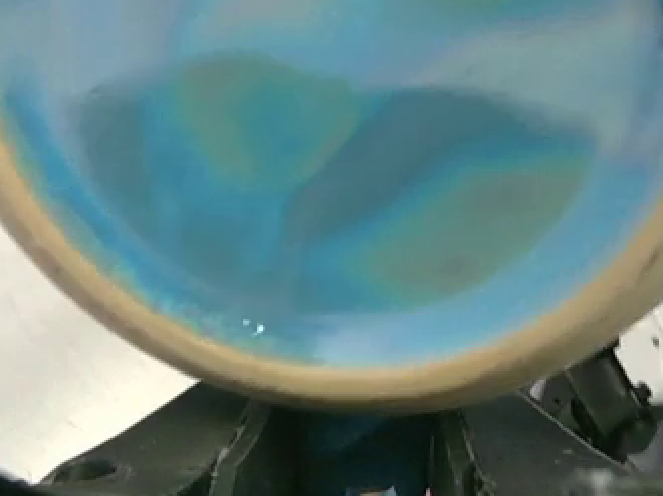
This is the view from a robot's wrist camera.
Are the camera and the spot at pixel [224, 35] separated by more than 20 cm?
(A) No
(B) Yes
A
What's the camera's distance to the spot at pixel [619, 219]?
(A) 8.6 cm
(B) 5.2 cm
A
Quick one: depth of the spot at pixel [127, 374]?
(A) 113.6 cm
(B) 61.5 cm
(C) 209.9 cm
B
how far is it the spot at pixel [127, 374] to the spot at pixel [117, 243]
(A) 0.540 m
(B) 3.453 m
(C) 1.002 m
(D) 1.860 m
A
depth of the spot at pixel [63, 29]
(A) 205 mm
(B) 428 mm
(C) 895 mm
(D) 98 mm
D
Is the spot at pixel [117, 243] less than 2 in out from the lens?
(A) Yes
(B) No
B
